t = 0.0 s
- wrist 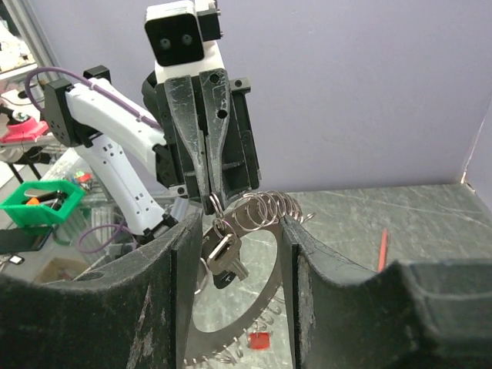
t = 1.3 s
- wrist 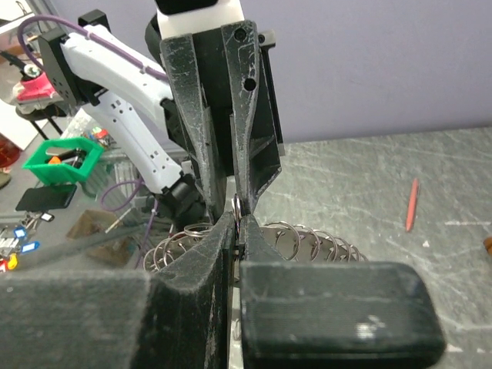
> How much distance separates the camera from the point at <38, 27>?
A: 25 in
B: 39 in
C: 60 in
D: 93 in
A
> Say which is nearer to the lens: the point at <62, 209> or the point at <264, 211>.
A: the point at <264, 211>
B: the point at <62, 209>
A
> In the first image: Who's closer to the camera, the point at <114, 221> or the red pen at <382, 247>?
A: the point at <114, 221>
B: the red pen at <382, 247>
B
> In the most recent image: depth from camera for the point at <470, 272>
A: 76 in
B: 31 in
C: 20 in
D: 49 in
C
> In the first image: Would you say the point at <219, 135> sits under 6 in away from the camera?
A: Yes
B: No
B
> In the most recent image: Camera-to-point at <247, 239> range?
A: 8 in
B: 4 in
B
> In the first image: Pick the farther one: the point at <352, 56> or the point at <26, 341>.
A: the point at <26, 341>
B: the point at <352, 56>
B
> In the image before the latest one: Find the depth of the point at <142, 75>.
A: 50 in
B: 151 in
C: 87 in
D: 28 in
D
